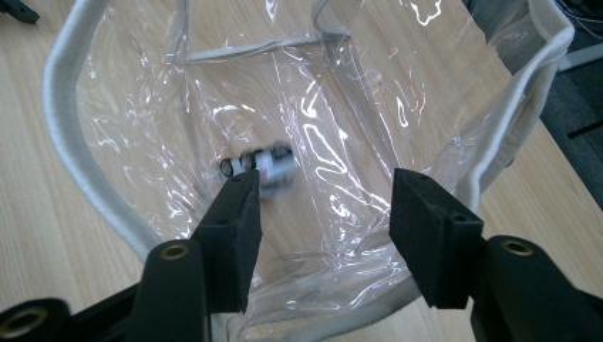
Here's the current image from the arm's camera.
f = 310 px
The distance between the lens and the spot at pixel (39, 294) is 23cm.
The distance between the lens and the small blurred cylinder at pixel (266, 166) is 27cm.
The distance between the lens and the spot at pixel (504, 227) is 33cm.
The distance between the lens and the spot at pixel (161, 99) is 29cm.
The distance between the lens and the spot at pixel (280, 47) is 33cm.
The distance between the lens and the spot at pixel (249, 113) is 30cm.
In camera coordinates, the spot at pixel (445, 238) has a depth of 7cm.
